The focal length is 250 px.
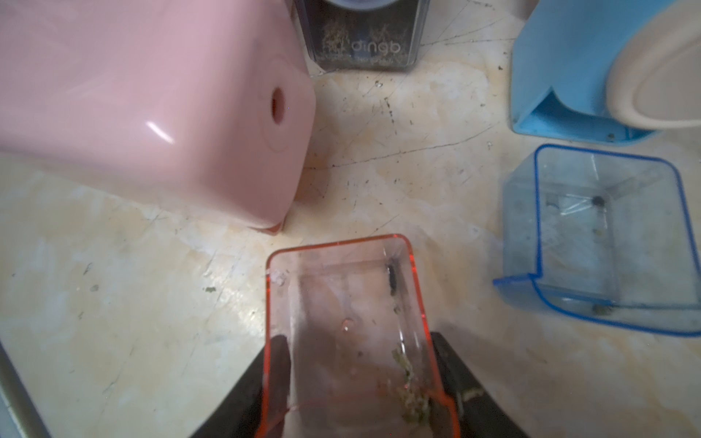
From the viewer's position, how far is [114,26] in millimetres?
50

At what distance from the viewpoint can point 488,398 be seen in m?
0.064

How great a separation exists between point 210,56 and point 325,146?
0.080 m

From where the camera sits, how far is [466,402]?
6.3 cm

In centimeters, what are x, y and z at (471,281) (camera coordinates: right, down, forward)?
(5.4, 2.8, 11.1)

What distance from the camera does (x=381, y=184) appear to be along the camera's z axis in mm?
122

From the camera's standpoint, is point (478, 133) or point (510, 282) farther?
point (478, 133)

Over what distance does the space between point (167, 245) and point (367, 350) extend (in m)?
0.106

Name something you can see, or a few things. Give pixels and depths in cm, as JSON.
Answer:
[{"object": "freed tray", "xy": [341, 302], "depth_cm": 10.8}]

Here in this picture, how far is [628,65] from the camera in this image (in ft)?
0.225

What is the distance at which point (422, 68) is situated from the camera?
0.136 metres

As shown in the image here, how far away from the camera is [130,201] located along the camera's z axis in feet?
0.409

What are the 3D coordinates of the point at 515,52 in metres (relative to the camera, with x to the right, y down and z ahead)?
(0.082, -0.077, 0.125)

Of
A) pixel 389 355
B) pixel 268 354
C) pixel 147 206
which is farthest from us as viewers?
pixel 147 206

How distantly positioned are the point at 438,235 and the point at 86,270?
17.0 centimetres

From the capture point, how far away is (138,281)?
0.382ft

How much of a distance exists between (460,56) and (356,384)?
0.161 meters

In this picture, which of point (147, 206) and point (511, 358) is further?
point (147, 206)
